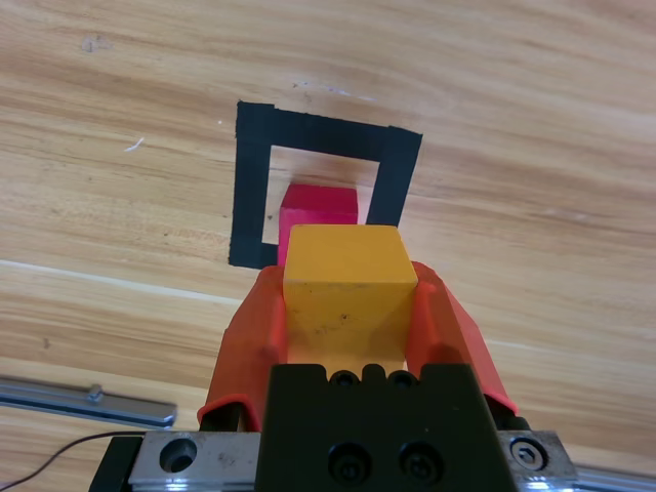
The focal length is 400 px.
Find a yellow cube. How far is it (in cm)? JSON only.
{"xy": [350, 284], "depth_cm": 12.1}
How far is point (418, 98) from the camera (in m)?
0.212
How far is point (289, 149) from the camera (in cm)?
22.8
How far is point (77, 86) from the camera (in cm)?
21.8
